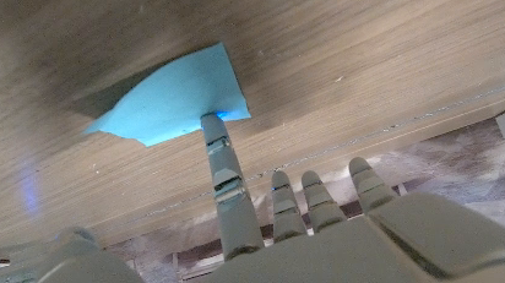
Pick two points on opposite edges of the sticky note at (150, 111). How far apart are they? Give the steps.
Actual size ≈ 8.2 cm
Edges: (97, 131), (237, 79)
Apparent size = √((237 - 97)² + (131 - 79)²) = 149 px
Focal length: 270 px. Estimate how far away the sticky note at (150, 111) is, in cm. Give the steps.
Depth = focal length · actual size / apparent size = 270 · 8.2 / 149 = 14.9 cm
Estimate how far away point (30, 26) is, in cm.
8.1
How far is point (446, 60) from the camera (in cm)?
20.0
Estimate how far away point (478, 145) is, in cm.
60.2
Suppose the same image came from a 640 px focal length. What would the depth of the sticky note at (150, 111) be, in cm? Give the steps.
Depth = focal length · actual size / apparent size = 640 · 8.2 / 149 = 35.2 cm
